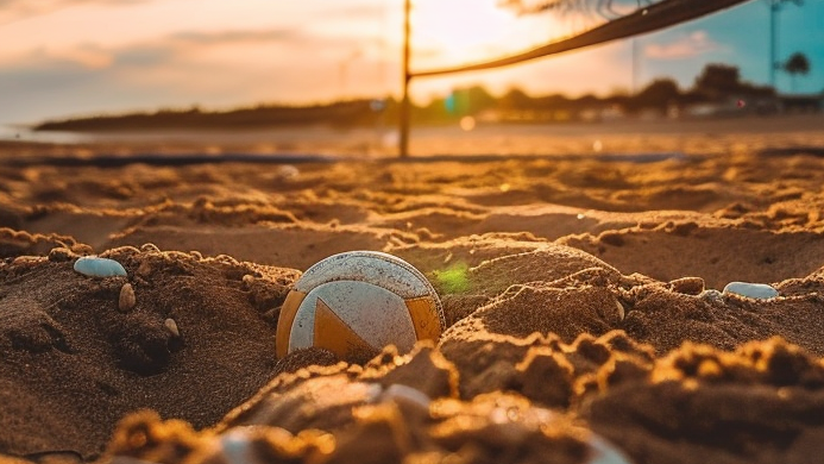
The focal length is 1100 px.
length estimate for the white and yellow volleyball near (359, 308) (m): 0.21
